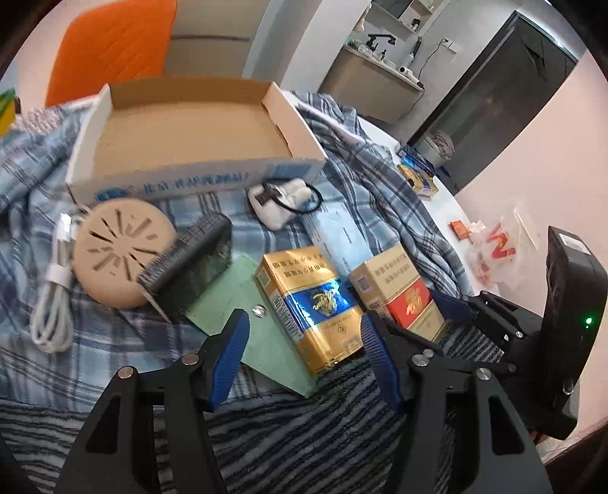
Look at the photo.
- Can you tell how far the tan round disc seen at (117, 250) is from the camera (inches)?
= 4.6
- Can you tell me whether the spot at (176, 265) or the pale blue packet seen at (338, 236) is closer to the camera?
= spot at (176, 265)
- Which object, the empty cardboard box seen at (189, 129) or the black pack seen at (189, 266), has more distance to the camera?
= empty cardboard box
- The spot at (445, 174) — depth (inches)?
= 108.0
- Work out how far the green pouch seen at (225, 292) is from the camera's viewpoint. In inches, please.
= 6.1
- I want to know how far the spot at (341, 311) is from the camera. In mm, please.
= 153
